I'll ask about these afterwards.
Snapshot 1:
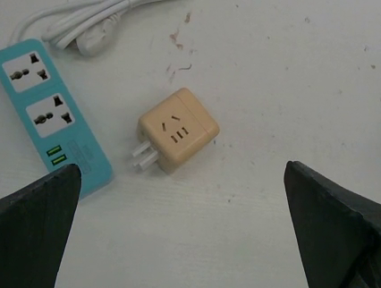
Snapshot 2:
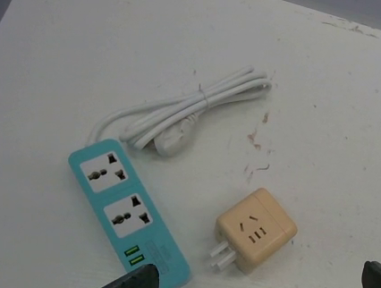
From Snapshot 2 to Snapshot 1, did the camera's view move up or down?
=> down
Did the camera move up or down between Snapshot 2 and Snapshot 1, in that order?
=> down
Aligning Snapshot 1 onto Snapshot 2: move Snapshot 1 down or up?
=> down
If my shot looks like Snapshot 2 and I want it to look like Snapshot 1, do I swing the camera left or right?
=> right
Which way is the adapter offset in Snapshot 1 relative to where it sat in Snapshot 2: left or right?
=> left
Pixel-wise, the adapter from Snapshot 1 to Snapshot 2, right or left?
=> right
